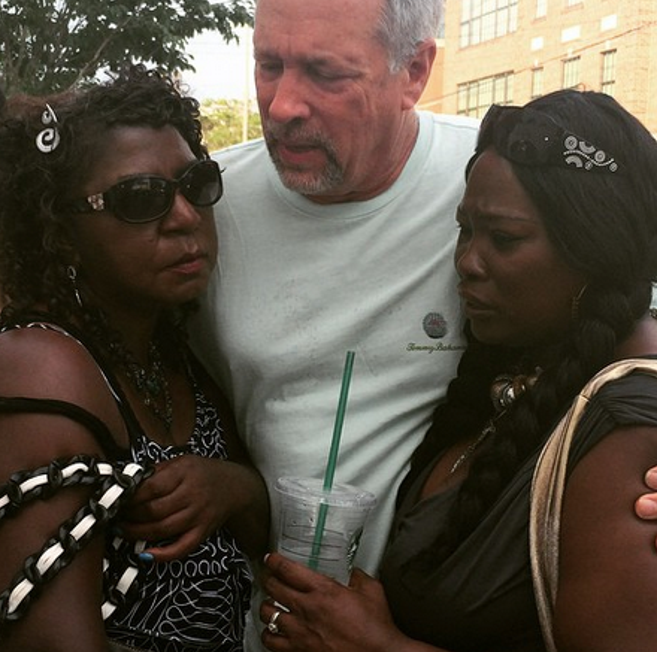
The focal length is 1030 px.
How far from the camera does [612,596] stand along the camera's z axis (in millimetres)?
1532

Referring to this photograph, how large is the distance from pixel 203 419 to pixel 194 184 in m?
0.50

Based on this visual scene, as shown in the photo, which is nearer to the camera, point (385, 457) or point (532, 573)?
point (532, 573)

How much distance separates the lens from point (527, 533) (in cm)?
170

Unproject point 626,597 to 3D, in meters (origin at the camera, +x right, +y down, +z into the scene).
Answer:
(0.44, 0.40, 1.52)

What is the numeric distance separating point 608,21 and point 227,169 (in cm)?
2915

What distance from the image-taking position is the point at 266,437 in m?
2.33

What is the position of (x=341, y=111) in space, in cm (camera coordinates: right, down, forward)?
(3, -48, 230)

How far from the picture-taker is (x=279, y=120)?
228 centimetres

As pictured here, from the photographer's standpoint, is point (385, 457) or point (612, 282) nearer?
point (612, 282)

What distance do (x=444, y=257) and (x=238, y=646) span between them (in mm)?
965

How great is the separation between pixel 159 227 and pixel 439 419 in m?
0.72

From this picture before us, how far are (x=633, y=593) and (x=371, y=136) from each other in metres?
1.22

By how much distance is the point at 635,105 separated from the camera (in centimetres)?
2816

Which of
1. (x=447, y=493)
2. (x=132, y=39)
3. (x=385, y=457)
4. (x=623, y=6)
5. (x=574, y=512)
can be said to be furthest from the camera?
(x=623, y=6)

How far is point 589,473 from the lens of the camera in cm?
160

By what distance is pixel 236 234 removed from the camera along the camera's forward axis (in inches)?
97.4

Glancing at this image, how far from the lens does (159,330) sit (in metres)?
2.23

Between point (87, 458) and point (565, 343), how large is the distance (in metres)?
0.84

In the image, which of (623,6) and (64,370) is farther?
(623,6)

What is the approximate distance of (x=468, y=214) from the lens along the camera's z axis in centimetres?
195

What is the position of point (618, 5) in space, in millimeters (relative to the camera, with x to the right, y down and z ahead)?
(8212, -9079, 28934)

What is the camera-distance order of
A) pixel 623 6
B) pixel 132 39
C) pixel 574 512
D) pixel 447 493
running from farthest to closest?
pixel 623 6
pixel 132 39
pixel 447 493
pixel 574 512
